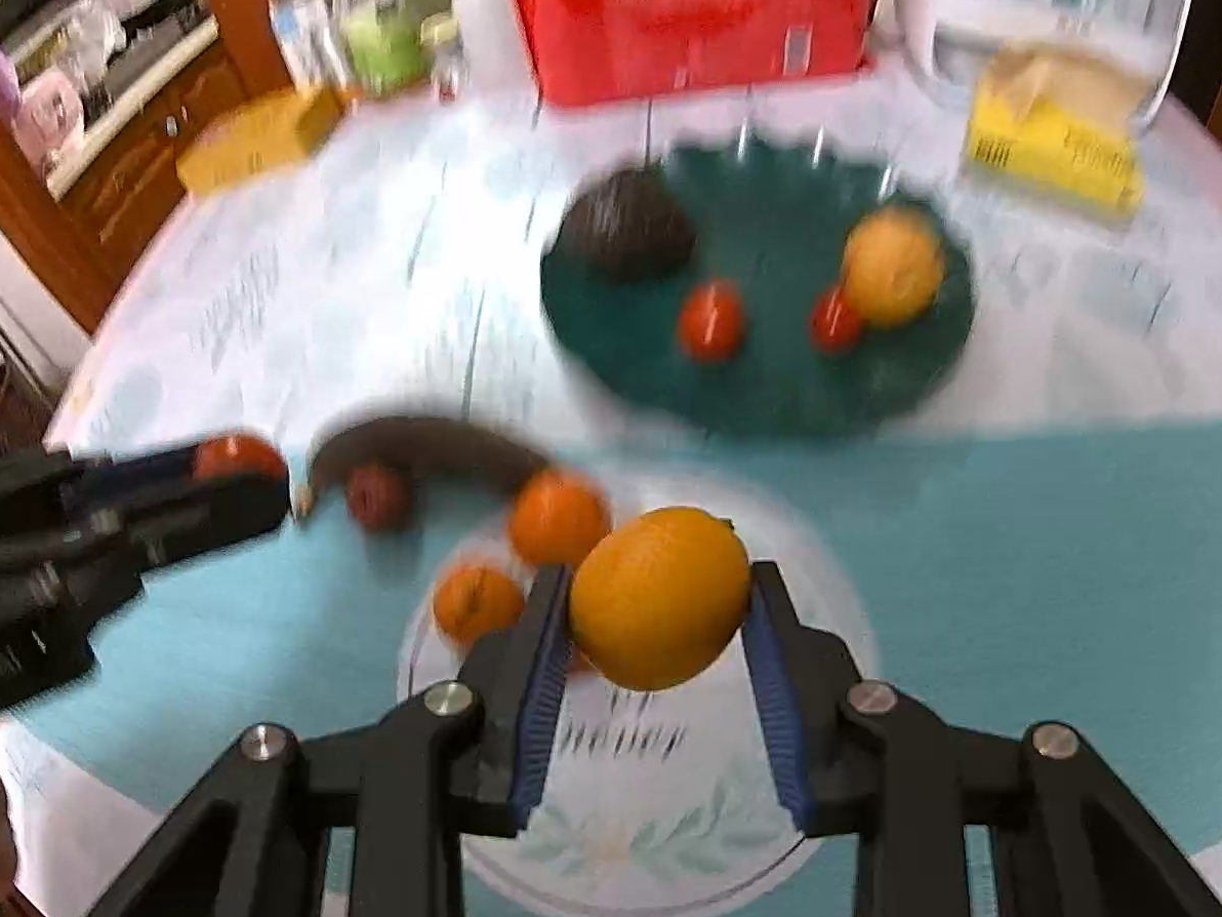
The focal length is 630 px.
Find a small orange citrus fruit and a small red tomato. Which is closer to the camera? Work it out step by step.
Small orange citrus fruit: pixel (560, 513), depth ≈ 24.1 cm
Small red tomato: pixel (714, 314), depth ≈ 29.9 cm
Comparison: 24.1 < 29.9
Answer: small orange citrus fruit
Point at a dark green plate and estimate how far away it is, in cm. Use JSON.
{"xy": [770, 211], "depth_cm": 37.3}
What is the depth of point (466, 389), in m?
0.331
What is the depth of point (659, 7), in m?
0.392
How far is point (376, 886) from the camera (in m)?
0.044
